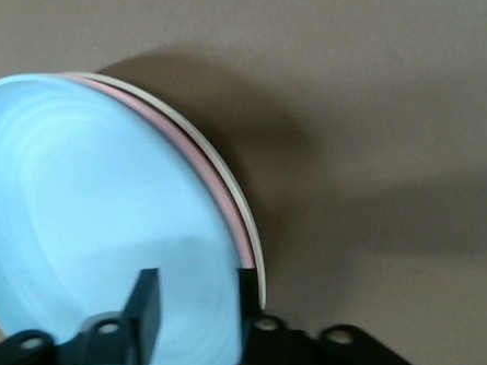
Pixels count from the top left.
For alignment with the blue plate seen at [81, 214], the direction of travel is left.
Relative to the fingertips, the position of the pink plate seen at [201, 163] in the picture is higher.
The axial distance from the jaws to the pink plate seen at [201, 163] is 15 millimeters.
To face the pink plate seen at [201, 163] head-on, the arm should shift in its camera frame up.
